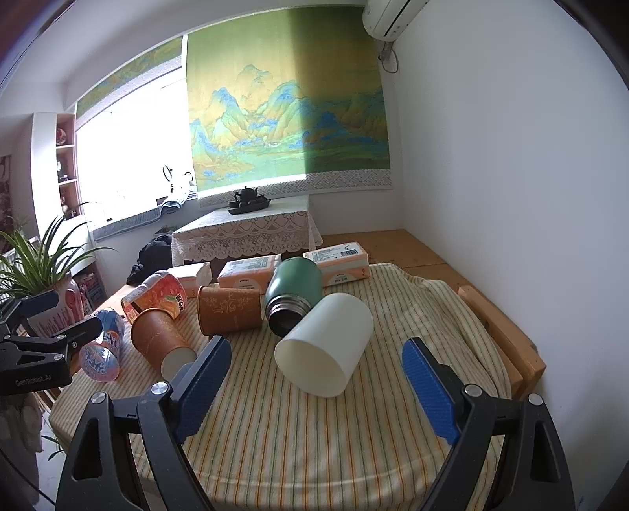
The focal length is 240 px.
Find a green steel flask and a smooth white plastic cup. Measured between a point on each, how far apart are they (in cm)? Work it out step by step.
Green steel flask: at (295, 286), depth ~ 30.1 cm
Smooth white plastic cup: at (319, 353), depth ~ 19.4 cm
Offset across the image ~ 5.8 cm
Depth offset = 30.1 - 19.4 = 10.7 cm
Total distance = sqrt(offset across the image**2 + depth offset**2) = sqrt(5.8**2 + 10.7**2) = 12.2 cm
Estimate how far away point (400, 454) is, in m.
0.149
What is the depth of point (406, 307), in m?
0.335
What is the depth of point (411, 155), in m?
1.410
